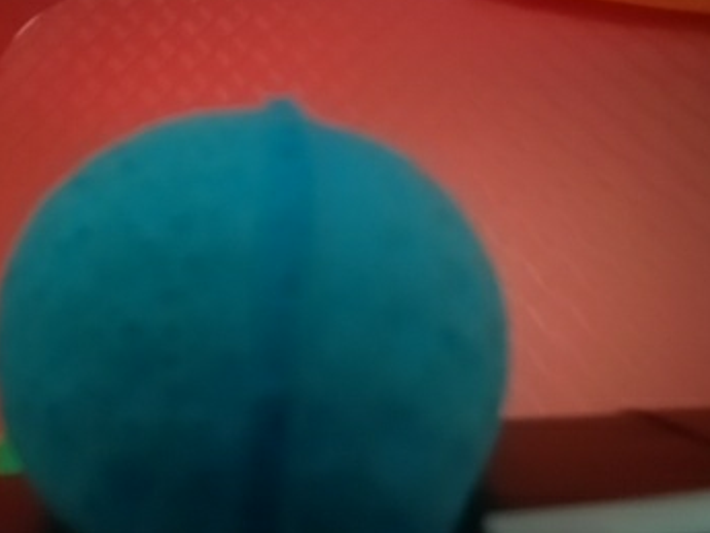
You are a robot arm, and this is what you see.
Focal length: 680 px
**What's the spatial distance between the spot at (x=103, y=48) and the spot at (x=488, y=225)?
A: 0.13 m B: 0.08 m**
A

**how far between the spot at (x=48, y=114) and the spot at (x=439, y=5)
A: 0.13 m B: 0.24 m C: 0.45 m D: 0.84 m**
A

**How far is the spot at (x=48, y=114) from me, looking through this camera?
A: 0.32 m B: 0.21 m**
B

